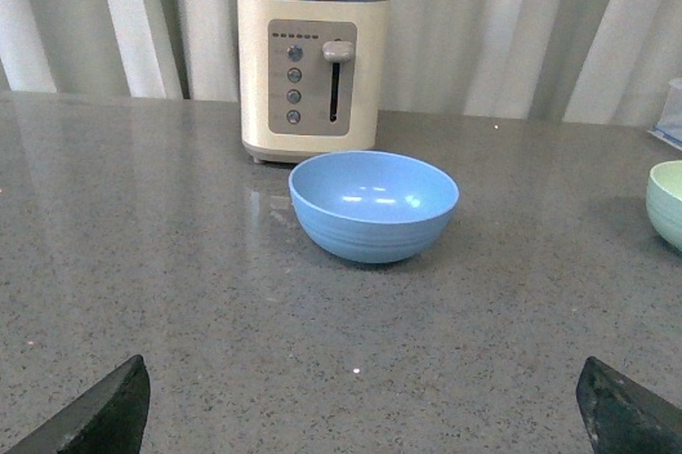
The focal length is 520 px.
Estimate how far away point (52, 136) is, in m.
0.643
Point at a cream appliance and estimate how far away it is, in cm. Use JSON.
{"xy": [312, 26], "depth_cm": 48.3}
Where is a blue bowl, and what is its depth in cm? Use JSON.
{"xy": [371, 207], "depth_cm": 46.6}
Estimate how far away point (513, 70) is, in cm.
74.1
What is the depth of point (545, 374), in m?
0.313
